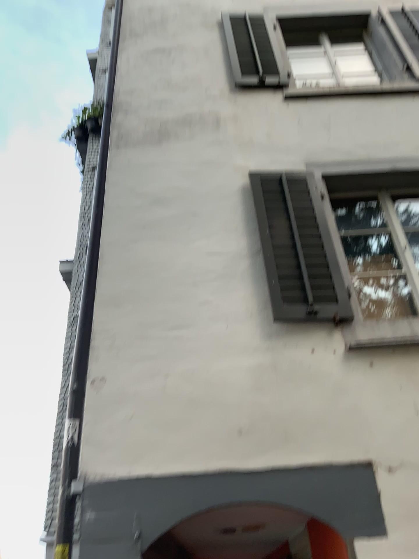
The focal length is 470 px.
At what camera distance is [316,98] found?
4.46m

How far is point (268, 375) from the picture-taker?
9.64ft

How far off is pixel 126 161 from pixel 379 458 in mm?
2968

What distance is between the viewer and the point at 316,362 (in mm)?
2977

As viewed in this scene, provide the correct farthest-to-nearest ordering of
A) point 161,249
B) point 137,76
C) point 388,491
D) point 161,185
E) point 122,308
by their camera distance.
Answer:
point 137,76
point 161,185
point 161,249
point 122,308
point 388,491

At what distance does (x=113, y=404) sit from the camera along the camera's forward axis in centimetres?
288

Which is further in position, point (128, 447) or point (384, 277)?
point (384, 277)

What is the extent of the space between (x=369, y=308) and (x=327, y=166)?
53.3 inches

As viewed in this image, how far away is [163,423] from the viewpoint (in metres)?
2.80

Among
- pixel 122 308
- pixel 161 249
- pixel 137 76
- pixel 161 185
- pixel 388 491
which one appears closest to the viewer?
pixel 388 491

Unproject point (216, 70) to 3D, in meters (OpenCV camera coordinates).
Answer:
(0.06, -2.10, 4.71)

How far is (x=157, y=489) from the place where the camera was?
2.61 metres

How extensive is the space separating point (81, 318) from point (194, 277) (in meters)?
0.86

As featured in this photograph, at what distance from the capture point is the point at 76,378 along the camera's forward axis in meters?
3.04

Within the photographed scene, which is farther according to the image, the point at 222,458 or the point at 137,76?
the point at 137,76

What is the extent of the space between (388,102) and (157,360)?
10.8 ft

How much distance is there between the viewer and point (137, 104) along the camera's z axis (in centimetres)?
445

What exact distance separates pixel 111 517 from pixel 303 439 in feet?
3.80

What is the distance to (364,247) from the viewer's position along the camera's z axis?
4766mm

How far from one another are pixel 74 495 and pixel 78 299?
4.43ft

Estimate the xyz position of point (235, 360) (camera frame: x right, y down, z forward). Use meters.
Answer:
(0.16, 0.53, 3.00)

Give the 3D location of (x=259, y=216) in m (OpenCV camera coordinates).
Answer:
(0.38, -0.48, 3.61)
